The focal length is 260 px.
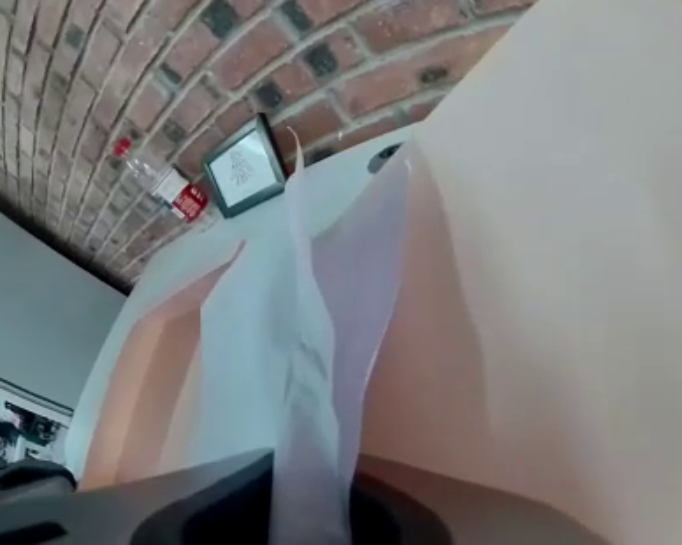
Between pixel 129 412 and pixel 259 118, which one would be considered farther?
pixel 259 118

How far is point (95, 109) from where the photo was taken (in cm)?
32.9

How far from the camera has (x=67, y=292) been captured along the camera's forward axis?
0.657m

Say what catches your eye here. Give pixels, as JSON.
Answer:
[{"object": "paper", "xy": [301, 348]}]

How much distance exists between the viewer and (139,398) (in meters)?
0.234

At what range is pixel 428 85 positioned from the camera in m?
0.292

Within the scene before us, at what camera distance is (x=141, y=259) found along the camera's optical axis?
0.737m

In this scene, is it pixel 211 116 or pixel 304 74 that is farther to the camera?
pixel 211 116

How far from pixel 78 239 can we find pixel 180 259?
0.644 m

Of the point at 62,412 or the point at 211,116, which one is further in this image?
the point at 62,412

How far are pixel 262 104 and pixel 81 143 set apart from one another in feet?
1.381

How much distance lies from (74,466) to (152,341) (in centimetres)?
41.5

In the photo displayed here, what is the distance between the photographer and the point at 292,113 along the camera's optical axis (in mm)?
345

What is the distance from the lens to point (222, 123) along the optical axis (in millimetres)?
364

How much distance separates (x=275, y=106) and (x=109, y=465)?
49.6cm

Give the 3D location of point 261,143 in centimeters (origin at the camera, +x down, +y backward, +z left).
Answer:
(-18.5, -35.5, 10.7)

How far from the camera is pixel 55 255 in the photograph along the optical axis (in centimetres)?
63.9

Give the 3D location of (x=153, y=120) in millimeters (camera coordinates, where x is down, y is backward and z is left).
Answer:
(-267, -358, 295)
